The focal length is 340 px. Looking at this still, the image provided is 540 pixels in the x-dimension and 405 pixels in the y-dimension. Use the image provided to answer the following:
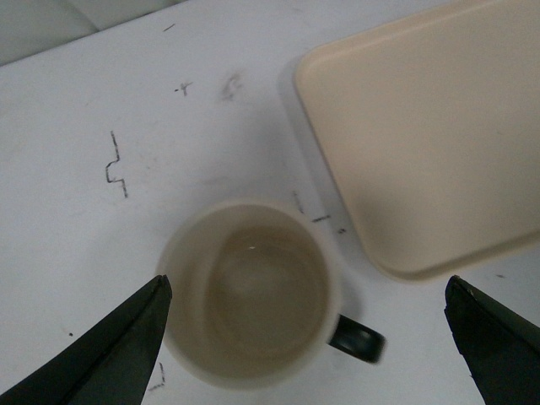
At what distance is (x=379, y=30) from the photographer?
0.995ft

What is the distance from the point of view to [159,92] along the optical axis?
12.64 inches

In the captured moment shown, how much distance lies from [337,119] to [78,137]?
240 mm

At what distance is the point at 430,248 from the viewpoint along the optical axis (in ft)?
0.80

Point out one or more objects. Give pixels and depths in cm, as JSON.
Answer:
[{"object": "mug", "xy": [254, 291], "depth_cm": 24.9}]

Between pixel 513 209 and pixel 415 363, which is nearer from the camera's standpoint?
pixel 415 363

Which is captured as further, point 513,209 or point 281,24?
point 281,24

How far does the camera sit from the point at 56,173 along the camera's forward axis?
1.002 feet

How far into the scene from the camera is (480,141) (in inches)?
10.46

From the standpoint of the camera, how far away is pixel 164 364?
241mm

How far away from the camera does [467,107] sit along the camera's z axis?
276 millimetres

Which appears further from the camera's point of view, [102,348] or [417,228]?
[417,228]

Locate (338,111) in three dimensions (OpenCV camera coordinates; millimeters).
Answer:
(59, -82, 289)

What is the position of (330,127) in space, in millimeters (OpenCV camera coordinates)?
(51, -67, 285)

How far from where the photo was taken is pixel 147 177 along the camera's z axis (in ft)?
0.96

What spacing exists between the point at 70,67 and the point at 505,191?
417 millimetres

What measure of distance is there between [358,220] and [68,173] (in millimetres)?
258

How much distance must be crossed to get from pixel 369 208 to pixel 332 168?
43 mm
